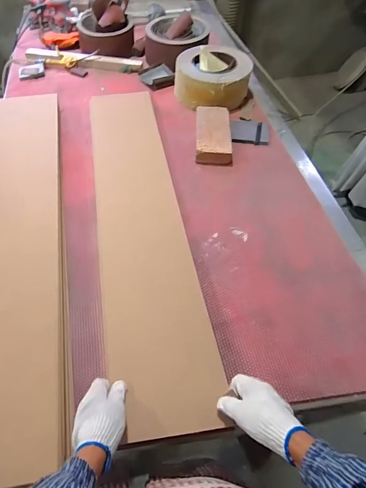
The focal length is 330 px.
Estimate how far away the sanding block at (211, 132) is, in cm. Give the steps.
Edges: (214, 106), (214, 165)
Actual size ≈ 18.0 cm
Apparent size = 165 − 106 = 59 px
Distance = focal length × actual size / apparent size = 330 × 18.0 / 59 = 100.7 cm
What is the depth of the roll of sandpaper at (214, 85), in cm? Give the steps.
Edges: (174, 73), (252, 73)
Actual size ≈ 26.4 cm
Apparent size = 252 − 174 = 78 px
Distance = focal length × actual size / apparent size = 330 × 26.4 / 78 = 111.7 cm
